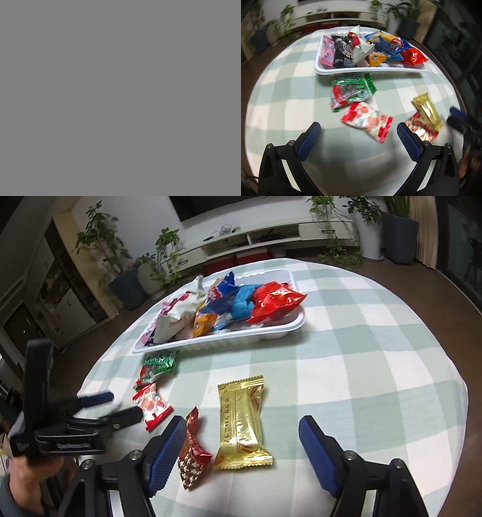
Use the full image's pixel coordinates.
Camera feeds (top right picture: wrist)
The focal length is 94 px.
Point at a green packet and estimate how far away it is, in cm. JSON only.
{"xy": [351, 90], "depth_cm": 15.2}
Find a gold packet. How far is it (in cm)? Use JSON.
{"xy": [428, 111], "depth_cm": 13.9}
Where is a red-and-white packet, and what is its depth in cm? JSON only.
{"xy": [369, 120], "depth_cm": 13.0}
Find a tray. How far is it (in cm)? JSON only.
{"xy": [370, 70], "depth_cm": 15.6}
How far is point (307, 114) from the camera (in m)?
0.131
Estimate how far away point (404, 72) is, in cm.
21.0
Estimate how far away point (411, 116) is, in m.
0.151
